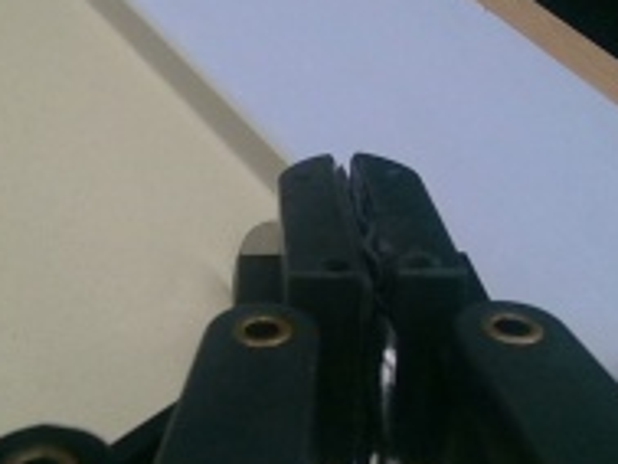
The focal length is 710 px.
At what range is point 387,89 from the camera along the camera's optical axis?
1.120 ft

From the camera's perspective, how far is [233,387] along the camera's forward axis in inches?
2.52

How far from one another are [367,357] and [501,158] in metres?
0.271

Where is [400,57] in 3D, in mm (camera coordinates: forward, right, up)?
(364, 47, 91)

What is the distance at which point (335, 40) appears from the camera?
354 millimetres

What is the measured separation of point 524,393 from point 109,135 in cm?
22.2

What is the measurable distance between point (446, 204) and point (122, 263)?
14.0 centimetres

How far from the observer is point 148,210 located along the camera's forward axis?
0.243 meters

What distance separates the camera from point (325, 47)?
34.8 cm

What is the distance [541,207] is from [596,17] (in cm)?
169.2

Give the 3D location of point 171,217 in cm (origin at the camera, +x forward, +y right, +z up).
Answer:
(24.4, -4.7, 0.5)

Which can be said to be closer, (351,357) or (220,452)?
(220,452)

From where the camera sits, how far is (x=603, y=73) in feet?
1.532

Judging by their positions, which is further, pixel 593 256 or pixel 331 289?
pixel 593 256

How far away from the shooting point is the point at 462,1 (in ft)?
1.396

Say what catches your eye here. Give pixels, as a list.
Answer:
- spoon [256, 253]

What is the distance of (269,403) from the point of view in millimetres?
62

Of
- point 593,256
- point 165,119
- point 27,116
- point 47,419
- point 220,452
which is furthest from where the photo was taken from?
point 593,256
